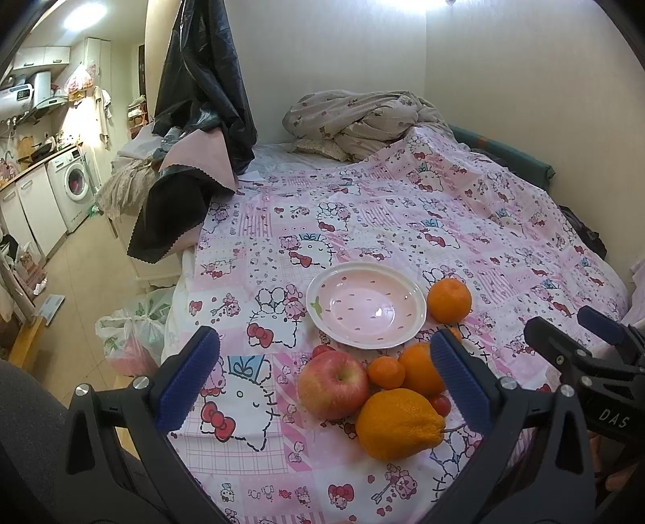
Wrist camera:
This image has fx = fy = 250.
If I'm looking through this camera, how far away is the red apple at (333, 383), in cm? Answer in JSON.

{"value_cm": 23.8}

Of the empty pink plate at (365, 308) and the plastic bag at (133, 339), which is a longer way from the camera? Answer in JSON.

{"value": "plastic bag"}

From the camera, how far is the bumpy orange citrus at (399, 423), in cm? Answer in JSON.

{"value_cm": 18.9}

